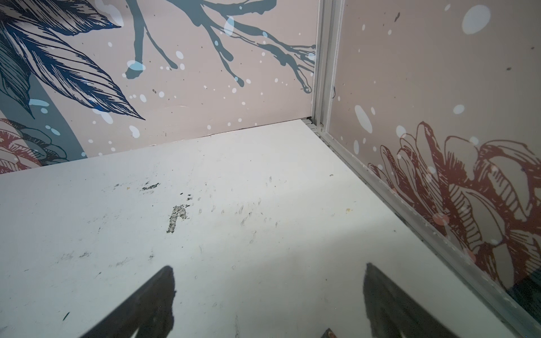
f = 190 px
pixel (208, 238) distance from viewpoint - 9.3 inches
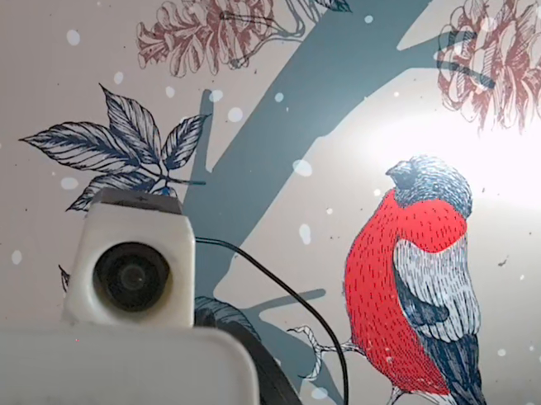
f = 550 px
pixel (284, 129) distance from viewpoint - 28.1 inches
